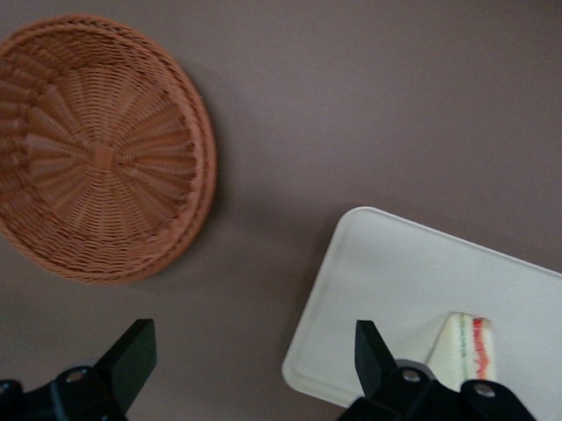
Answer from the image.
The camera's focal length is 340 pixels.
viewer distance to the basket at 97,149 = 16 inches
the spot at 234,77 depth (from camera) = 16 inches
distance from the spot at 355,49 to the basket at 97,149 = 13 inches
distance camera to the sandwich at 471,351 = 16 inches
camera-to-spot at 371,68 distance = 15 inches
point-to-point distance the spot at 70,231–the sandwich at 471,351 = 20 inches
